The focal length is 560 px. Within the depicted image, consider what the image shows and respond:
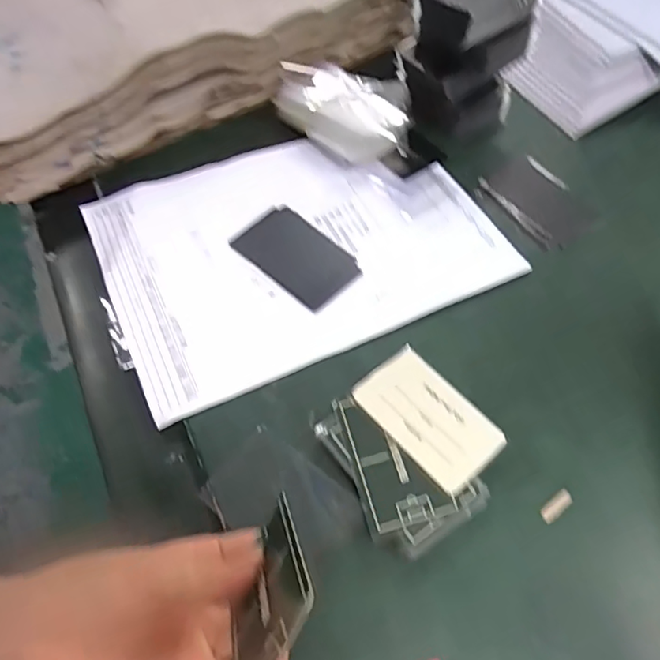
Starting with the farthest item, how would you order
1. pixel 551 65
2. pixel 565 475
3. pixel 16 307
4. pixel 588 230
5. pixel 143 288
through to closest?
pixel 16 307 → pixel 551 65 → pixel 588 230 → pixel 143 288 → pixel 565 475

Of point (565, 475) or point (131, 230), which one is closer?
point (565, 475)

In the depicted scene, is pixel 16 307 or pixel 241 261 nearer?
pixel 241 261

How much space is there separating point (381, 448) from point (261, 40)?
35.6 centimetres

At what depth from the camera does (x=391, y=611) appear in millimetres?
306

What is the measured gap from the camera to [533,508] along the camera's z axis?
33.7cm

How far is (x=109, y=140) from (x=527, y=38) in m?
0.36

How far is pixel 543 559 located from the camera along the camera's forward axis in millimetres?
320

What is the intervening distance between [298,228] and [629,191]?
0.28 meters

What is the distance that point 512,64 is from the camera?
0.49m

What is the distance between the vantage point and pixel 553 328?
39.9cm

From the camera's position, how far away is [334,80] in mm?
463

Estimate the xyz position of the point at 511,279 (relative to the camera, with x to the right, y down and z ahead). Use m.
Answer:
(0.137, -0.038, 0.418)

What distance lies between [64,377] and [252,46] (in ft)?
3.15

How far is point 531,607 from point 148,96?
453 mm

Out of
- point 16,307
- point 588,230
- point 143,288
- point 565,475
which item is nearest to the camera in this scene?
point 565,475

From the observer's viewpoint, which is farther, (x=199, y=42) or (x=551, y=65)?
(x=551, y=65)

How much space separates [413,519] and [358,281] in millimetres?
178

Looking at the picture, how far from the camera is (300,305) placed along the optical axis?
0.41m

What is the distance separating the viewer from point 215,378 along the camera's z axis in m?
0.37

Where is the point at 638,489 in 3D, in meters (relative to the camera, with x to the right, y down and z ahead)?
(0.188, 0.098, 0.340)

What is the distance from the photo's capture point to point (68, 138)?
43.5 centimetres

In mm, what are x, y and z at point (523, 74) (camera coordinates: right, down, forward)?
(172, -228, 497)
